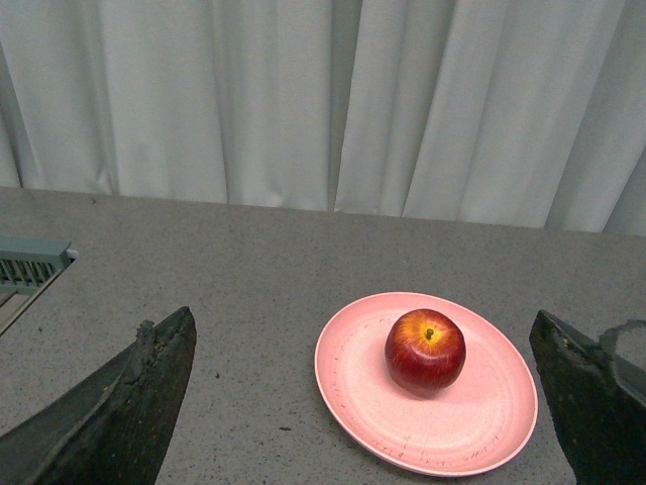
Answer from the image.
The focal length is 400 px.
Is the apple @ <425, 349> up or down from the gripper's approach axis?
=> Shift down.
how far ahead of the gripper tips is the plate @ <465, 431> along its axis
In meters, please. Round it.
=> 0.16 m forward.
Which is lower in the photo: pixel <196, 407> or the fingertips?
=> In the photo, pixel <196, 407> appears lower than the fingertips.
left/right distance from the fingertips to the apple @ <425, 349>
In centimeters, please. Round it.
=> Looks like 9 cm to the right.
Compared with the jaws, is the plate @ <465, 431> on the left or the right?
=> It's right for the plate @ <465, 431>.
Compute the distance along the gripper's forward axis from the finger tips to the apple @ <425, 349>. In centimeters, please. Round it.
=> Around 20 cm forward.
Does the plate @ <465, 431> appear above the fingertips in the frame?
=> No.
